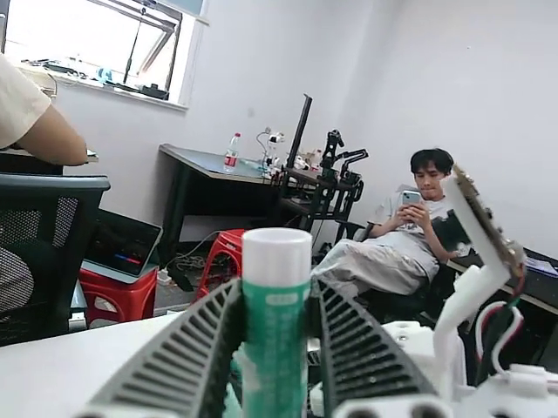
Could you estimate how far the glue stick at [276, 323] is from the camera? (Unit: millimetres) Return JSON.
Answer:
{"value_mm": 115}
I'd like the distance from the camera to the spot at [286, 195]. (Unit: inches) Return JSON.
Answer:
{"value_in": 96.5}
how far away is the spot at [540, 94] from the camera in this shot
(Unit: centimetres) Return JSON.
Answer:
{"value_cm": 230.7}
